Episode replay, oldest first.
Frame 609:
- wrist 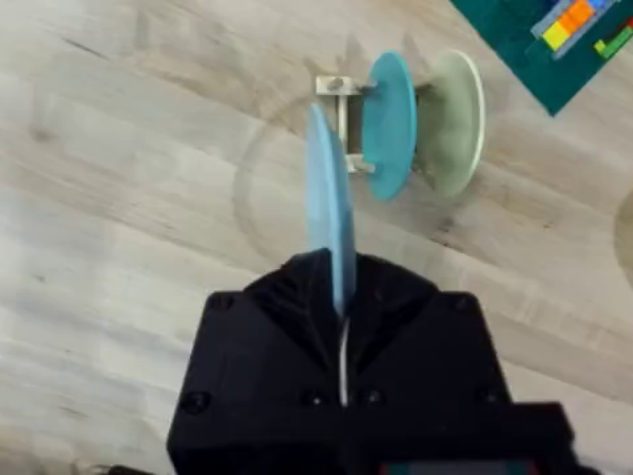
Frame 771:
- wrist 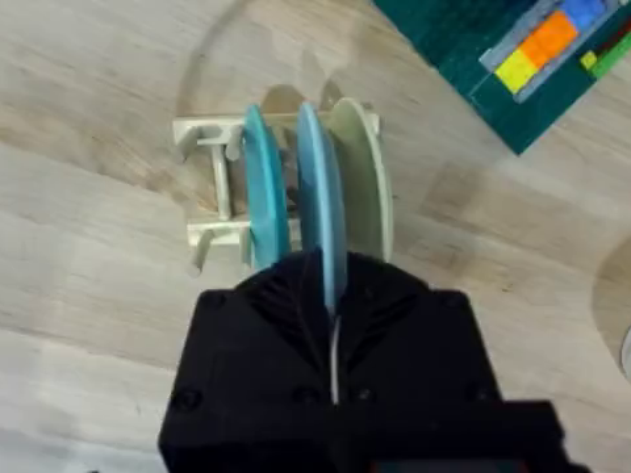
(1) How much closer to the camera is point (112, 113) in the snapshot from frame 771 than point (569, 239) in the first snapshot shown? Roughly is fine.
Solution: 18 cm
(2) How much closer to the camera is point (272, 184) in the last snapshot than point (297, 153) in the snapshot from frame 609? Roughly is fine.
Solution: 24 cm
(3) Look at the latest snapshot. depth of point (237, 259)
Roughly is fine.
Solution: 34 cm
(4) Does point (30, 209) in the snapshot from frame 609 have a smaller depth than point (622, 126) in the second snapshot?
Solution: no
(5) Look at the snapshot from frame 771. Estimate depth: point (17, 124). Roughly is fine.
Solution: 30 cm
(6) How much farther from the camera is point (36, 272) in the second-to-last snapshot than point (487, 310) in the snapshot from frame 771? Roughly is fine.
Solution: 8 cm
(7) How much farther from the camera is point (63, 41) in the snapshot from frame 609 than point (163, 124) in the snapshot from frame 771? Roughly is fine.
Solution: 11 cm
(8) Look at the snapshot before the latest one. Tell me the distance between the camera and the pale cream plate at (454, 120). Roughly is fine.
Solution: 37 cm
